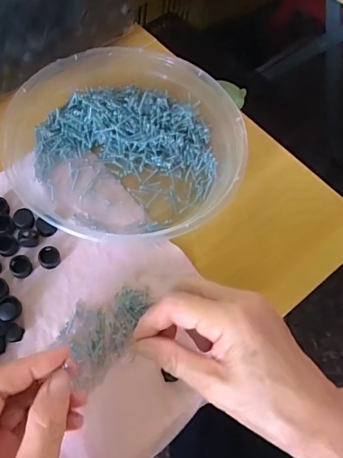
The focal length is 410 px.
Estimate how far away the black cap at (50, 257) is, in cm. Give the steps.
Opposite edges: (49, 245), (49, 269)
Real span ≈ 1.9 cm
Apparent span = 269 − 245 = 24 px
Distance from the camera = focal length × real span / apparent span = 410 × 1.9 / 24 = 32.5 cm
